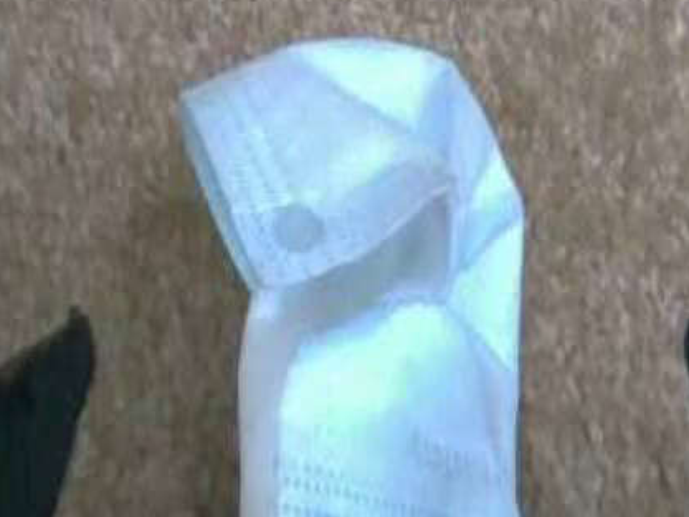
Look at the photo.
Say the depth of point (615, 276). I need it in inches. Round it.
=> 7 inches
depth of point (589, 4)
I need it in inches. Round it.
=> 8 inches
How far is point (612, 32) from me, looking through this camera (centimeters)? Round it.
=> 19 centimeters
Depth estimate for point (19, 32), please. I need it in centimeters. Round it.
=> 18 centimeters
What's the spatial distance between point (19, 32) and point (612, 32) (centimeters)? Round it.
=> 14 centimeters
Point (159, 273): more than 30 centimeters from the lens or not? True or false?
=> false
